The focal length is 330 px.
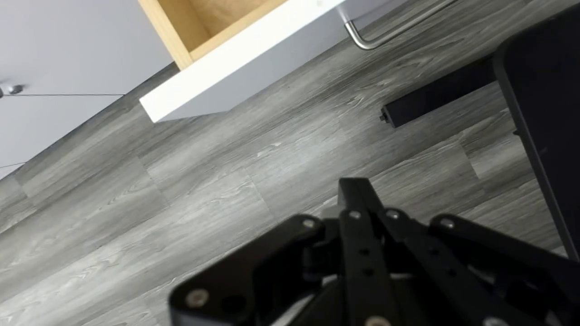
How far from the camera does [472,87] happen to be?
865 mm

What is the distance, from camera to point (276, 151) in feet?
3.18

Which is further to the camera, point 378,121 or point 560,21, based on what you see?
point 378,121

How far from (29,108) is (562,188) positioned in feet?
2.88

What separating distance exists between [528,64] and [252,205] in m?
0.84

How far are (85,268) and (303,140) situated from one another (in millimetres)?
872

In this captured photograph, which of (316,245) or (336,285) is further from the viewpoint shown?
(316,245)

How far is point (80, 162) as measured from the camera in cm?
104.0

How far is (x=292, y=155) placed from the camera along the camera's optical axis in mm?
967

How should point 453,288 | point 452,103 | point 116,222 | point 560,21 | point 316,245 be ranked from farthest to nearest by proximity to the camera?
1. point 116,222
2. point 452,103
3. point 560,21
4. point 316,245
5. point 453,288

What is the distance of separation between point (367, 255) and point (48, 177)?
1.26 metres

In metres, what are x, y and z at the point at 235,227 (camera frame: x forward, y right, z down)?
(1.035, -0.173, 0.195)

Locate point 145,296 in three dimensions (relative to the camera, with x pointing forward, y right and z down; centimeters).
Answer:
(113.5, -49.8, 45.1)

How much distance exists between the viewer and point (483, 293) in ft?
0.26

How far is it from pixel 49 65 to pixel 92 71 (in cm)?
10.8

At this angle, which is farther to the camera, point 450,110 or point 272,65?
point 450,110

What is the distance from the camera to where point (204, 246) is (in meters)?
1.06

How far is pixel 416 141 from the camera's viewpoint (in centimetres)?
91.9

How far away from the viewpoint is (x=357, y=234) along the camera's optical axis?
109 mm

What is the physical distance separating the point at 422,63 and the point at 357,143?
27.0 centimetres

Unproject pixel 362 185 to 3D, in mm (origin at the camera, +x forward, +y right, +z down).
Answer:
(157, 33, 10)

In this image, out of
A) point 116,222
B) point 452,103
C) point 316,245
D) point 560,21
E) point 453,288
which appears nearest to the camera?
point 453,288

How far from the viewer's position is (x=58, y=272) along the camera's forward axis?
1.15 meters
